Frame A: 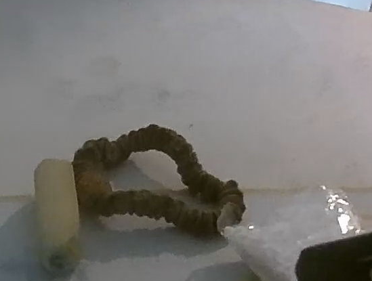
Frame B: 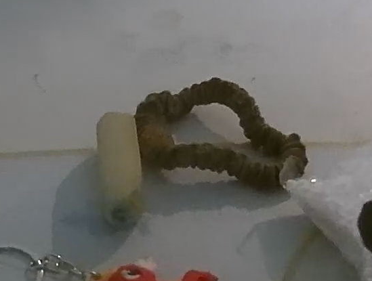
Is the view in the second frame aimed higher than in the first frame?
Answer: no
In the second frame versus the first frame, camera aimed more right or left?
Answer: left
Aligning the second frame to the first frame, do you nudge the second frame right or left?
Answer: left
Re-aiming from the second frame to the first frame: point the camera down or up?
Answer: up
